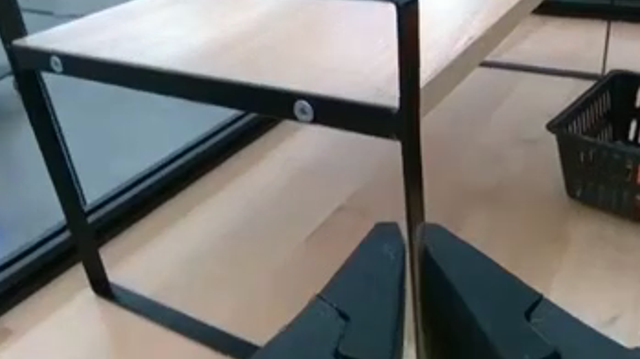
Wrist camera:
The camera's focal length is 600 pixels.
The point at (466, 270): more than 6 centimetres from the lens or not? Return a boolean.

True

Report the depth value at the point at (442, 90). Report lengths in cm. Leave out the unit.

20.1

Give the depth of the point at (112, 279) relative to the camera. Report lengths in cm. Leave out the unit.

36.7

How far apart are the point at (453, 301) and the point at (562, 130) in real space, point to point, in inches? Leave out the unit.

11.9

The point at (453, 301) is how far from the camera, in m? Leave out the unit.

0.080

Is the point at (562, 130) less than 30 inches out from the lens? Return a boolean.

True

